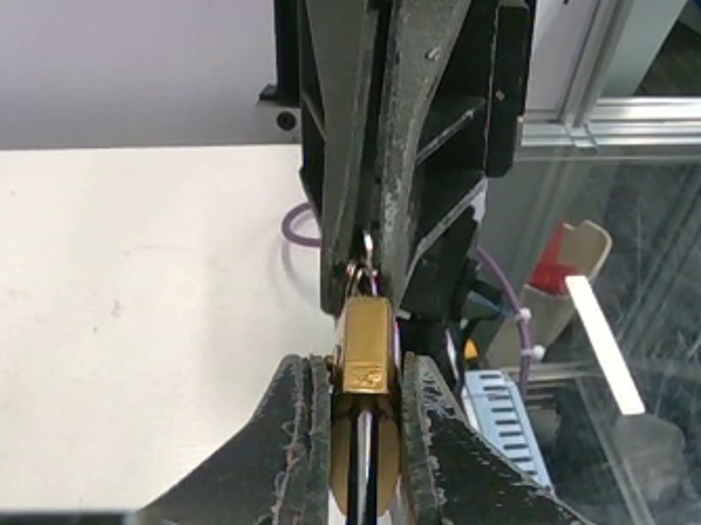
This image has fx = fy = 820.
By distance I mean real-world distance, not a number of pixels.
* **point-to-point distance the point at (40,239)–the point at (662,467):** 52.0 cm.
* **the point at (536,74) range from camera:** 84.0 cm.
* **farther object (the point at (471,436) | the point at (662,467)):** The point at (662,467).
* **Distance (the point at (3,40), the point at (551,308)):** 53.5 cm.
